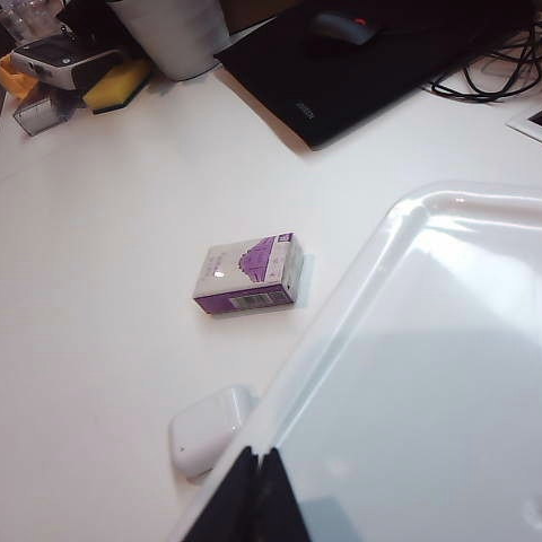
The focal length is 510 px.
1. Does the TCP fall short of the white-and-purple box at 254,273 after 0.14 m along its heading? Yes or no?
Yes
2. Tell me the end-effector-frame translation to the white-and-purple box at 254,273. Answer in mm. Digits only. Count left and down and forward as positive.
(37, 118, 256)
